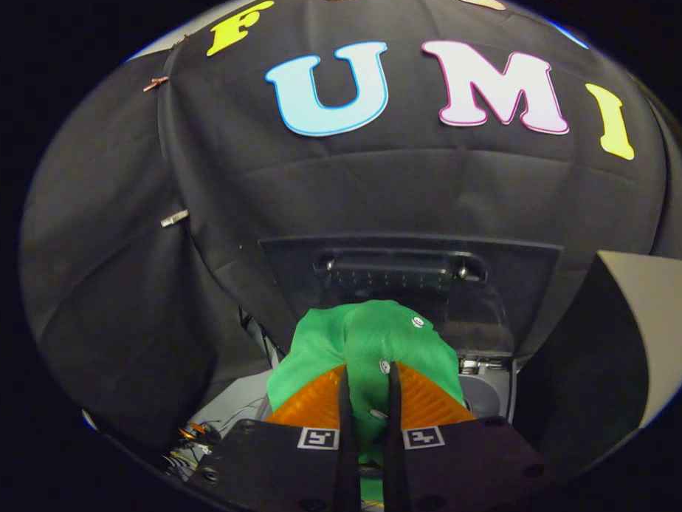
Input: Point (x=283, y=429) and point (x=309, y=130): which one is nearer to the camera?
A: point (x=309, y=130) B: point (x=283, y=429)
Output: B
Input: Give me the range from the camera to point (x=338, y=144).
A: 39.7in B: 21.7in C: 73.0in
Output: B
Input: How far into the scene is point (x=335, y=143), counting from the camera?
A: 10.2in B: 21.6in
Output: B
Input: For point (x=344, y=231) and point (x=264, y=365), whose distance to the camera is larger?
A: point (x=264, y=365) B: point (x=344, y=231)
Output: A
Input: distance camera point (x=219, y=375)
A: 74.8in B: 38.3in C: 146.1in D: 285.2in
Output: B
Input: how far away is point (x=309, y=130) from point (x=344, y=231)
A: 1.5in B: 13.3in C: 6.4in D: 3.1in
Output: B
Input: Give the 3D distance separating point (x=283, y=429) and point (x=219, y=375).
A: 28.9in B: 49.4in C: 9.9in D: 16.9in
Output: B
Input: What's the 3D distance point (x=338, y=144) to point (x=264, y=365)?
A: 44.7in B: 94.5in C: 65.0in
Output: A
